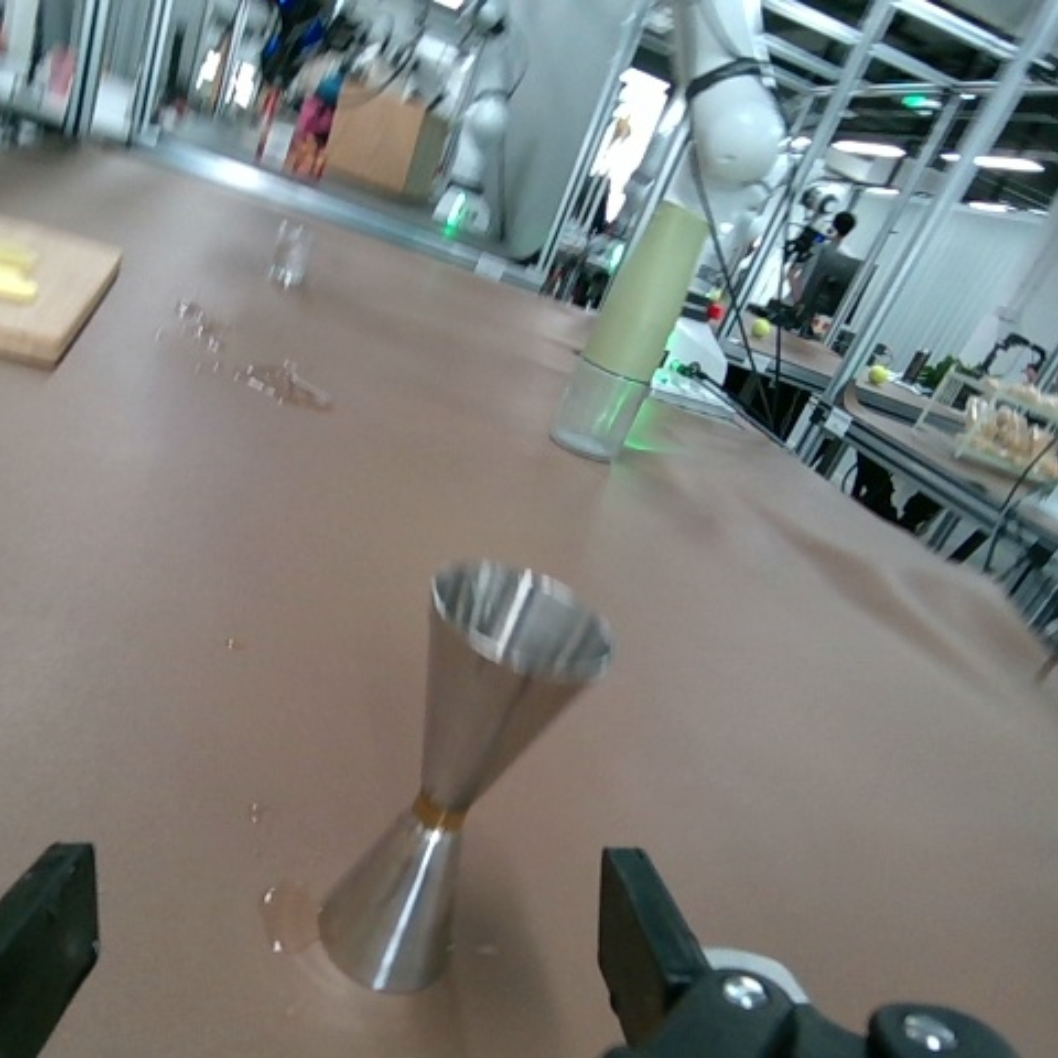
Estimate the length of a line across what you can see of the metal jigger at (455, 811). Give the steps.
Real span ≈ 12.4 cm
Edges: (395, 989), (536, 574)
Span in pixels = √((536 - 395)² + (989 - 574)²) = 438 px
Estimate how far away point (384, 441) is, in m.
0.654
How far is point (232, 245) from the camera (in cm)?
118.3
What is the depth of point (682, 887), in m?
0.316
